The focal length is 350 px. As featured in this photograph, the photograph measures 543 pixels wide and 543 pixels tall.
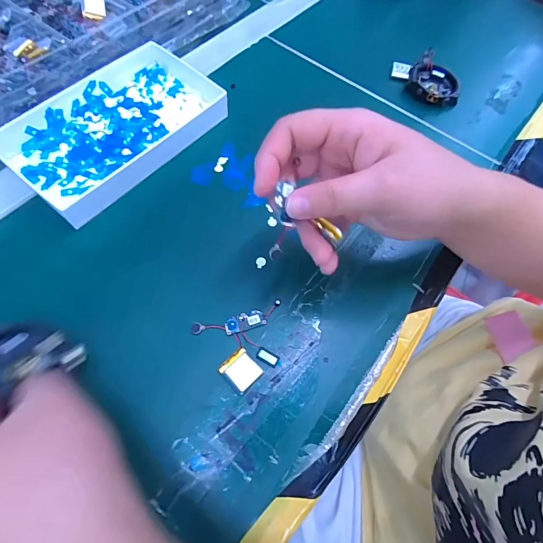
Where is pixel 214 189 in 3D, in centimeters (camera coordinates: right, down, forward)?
(-4.9, -7.0, 29.5)

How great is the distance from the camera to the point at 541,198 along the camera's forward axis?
226 mm

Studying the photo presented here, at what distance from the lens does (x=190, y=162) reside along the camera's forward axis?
30.5 centimetres

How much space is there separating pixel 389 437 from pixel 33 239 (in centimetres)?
33.8

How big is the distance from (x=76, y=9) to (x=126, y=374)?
0.337 meters

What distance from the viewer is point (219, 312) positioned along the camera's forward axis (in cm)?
24.8

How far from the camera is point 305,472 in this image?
8.11 inches

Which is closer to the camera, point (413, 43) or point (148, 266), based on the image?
point (148, 266)

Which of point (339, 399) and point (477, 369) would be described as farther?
point (477, 369)

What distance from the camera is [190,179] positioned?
296 mm

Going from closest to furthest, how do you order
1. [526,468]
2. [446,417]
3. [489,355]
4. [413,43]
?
[526,468] → [446,417] → [489,355] → [413,43]

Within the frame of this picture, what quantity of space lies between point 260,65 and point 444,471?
0.405 m

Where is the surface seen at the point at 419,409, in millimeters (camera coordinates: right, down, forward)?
(136, 127, 318)

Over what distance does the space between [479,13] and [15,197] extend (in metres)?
0.575

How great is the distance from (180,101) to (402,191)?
248mm

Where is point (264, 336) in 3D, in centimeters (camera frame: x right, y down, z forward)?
(-0.5, 4.5, 24.0)

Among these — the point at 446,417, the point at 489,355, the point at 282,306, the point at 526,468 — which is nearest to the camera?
the point at 526,468

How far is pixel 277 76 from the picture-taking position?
378 mm

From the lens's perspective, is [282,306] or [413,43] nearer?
[282,306]

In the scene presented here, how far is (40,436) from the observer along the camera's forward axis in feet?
0.461

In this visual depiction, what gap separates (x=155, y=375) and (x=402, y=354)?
0.553 feet

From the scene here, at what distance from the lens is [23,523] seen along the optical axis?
0.119 m

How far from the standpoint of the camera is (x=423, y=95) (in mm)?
352
